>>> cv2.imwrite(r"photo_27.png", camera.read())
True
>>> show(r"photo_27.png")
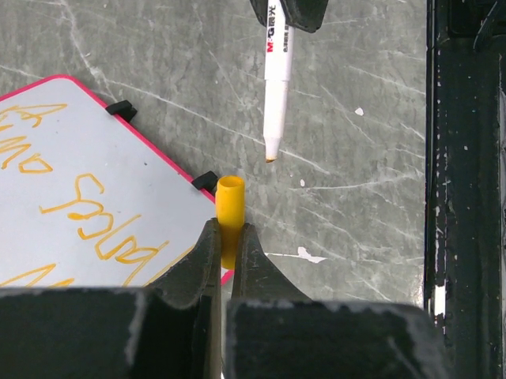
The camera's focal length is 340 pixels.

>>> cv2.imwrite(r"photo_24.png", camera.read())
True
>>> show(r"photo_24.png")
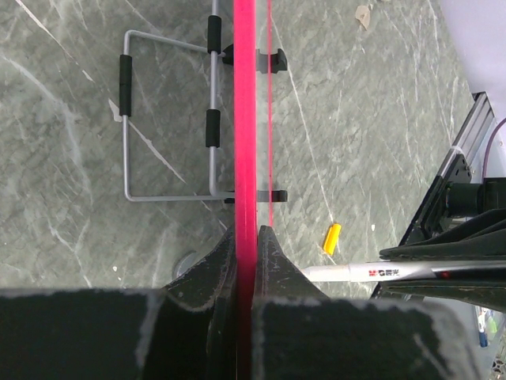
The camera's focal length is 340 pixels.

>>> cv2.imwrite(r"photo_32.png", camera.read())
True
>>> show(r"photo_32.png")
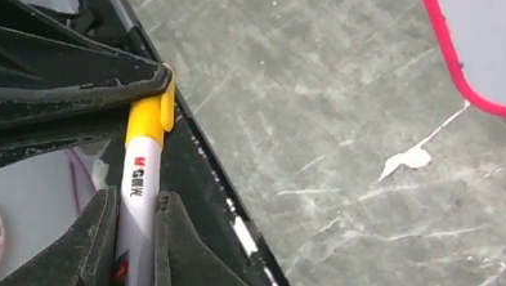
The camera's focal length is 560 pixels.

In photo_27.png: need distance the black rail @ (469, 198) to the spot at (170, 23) About 43.0 cm apart.
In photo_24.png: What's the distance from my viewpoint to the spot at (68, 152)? About 28.5 cm.
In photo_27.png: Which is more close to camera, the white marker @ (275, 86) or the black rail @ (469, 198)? The white marker, it seems.
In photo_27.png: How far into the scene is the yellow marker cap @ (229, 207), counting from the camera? Its depth is about 13.3 cm.
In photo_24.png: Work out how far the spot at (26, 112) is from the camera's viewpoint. Approximately 26.9 cm.
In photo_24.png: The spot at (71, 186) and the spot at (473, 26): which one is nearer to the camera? The spot at (71, 186) is closer.
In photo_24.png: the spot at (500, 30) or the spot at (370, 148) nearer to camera The spot at (370, 148) is in front.
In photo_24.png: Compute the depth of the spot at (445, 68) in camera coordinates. It's about 64.1 cm away.
